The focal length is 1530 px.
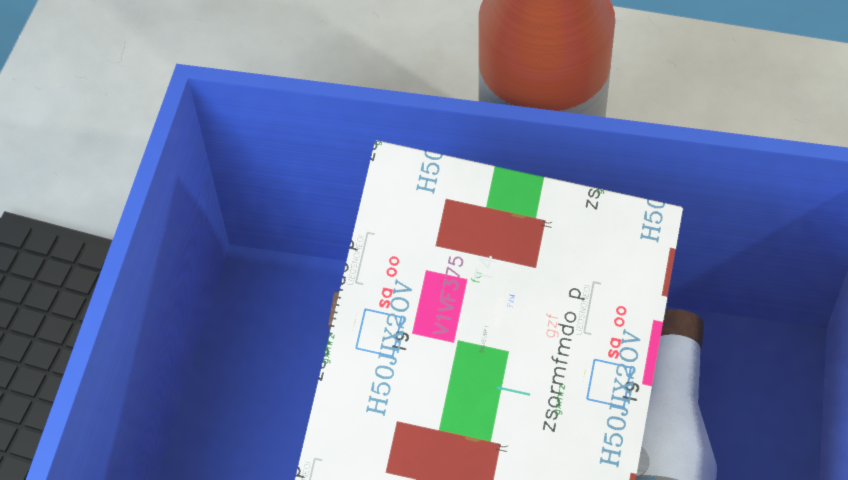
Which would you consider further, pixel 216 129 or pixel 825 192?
pixel 216 129

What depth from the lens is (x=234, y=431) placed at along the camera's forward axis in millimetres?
916

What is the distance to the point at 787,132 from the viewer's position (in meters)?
1.031

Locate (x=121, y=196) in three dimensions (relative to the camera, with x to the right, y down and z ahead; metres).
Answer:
(-0.202, -0.029, 1.020)

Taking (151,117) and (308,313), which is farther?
(151,117)

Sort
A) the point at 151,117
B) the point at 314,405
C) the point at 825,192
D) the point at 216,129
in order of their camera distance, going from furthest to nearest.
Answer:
the point at 151,117 > the point at 216,129 > the point at 825,192 > the point at 314,405

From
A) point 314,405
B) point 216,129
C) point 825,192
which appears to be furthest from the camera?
point 216,129

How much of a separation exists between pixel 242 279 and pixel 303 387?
0.294 ft

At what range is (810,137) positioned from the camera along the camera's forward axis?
1.028m

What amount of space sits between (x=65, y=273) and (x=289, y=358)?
155mm

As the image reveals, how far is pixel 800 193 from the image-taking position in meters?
0.836

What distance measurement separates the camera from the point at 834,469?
835mm

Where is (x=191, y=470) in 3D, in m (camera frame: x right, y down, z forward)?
(-0.137, 0.136, 0.902)

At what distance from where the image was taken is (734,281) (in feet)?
3.013

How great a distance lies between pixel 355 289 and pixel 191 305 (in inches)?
8.46

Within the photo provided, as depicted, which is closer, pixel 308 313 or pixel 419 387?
pixel 419 387

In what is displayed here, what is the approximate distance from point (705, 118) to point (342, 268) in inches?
10.67

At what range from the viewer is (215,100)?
866 mm

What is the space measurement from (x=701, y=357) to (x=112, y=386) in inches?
14.14

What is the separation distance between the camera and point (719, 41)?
3.538ft

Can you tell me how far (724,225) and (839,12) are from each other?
1114 mm

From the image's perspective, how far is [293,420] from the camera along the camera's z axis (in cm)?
91.9

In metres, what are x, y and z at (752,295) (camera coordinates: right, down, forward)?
(0.199, 0.034, 0.927)
